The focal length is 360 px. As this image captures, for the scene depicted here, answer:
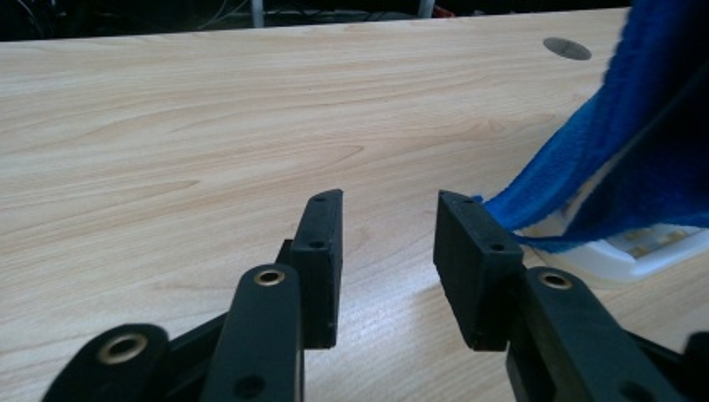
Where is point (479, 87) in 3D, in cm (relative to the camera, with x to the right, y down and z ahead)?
(10.2, -9.3, 29.7)

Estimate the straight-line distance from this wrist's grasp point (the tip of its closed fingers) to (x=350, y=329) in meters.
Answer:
0.059

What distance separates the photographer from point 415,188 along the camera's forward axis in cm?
21.0

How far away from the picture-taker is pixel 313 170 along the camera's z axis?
20.9 centimetres

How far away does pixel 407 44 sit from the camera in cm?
33.5

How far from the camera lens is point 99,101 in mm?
229

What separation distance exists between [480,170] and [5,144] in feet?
0.884

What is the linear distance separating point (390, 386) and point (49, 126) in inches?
9.16

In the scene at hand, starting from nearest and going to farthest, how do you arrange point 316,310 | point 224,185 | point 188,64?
point 316,310 < point 224,185 < point 188,64

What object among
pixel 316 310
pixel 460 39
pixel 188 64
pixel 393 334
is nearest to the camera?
pixel 316 310

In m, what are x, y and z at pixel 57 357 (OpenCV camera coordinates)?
(-0.108, 0.057, 0.131)

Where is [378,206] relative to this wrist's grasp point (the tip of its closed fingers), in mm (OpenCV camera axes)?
(3, -4, 83)

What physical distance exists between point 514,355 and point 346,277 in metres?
0.103

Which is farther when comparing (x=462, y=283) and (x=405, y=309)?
(x=405, y=309)

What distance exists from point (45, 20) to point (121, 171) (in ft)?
4.725

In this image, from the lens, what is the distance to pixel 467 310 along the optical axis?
80 millimetres

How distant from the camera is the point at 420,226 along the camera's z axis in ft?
0.625

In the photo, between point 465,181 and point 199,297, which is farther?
point 465,181

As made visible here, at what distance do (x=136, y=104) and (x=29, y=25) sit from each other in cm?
125.5

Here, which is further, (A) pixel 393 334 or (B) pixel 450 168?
(B) pixel 450 168

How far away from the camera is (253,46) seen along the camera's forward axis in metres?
0.298

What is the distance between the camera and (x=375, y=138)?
0.774 ft

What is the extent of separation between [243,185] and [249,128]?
5.0cm

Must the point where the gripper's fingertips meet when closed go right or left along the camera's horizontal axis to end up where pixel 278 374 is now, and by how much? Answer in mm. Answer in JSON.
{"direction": "left", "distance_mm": 20}

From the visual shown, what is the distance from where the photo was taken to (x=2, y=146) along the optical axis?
19.4cm

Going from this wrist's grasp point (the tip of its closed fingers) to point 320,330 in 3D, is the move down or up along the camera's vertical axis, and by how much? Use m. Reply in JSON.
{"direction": "down", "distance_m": 0.021}

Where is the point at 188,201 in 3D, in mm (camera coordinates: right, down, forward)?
(-85, 0, 184)
